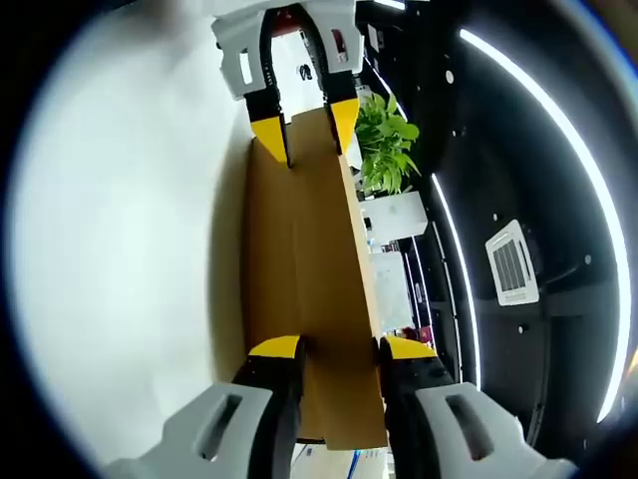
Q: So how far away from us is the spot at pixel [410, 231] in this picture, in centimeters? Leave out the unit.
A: 461
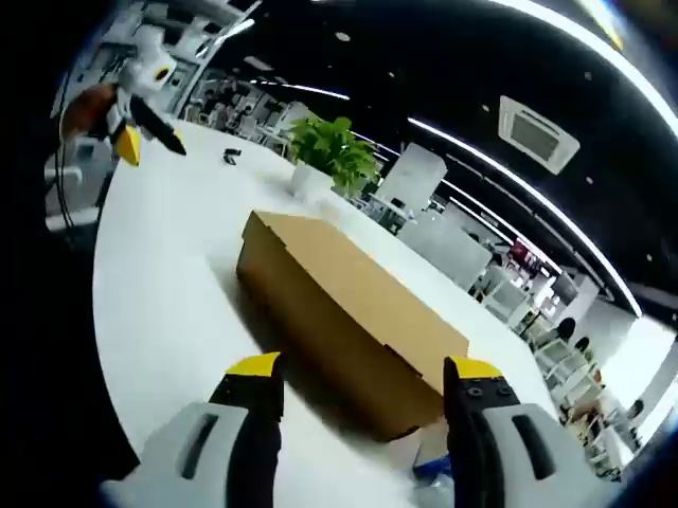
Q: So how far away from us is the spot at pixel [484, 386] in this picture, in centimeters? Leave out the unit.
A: 6
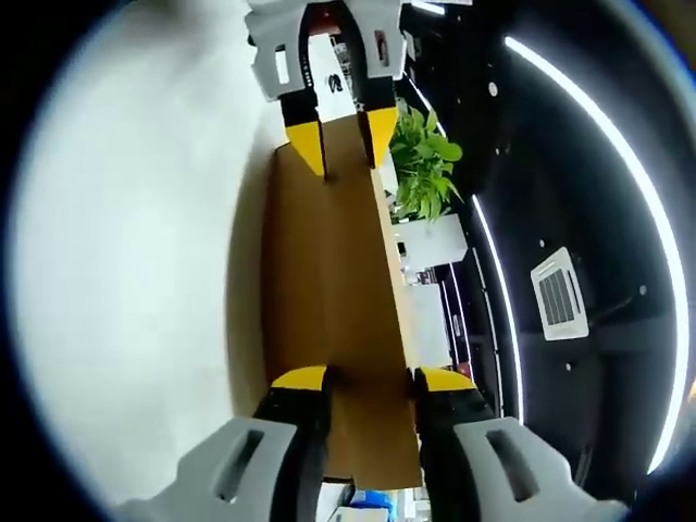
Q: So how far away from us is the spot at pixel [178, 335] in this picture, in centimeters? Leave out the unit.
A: 8
